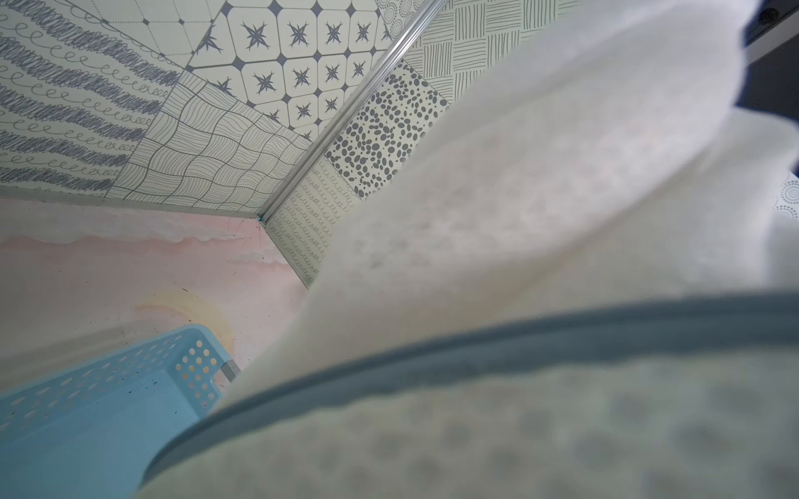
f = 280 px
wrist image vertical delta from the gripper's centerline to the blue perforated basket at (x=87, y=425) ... down by 8 in
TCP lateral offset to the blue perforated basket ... left by 13 in
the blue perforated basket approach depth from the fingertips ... 5 in
